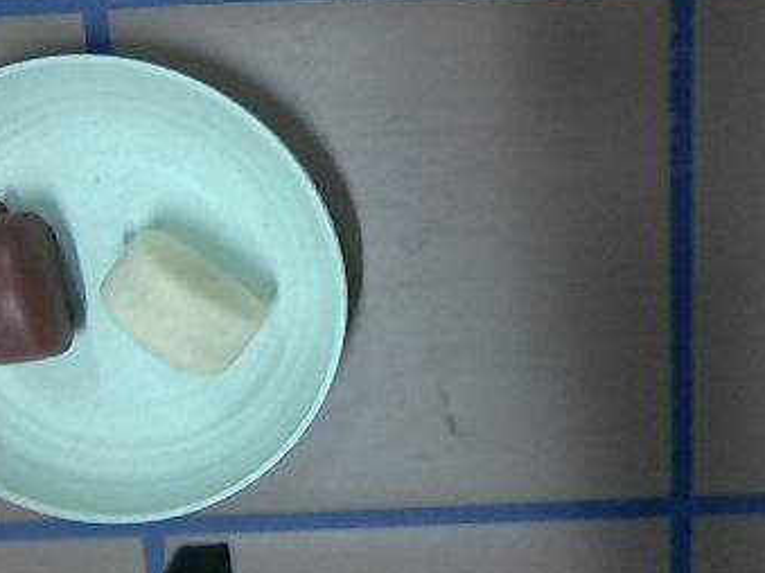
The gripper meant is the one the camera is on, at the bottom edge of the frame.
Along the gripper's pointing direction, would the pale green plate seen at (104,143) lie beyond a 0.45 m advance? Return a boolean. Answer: False
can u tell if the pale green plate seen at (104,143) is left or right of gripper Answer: Left
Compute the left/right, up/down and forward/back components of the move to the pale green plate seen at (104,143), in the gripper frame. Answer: Left 0.163 m / up 0.048 m / forward 0.284 m
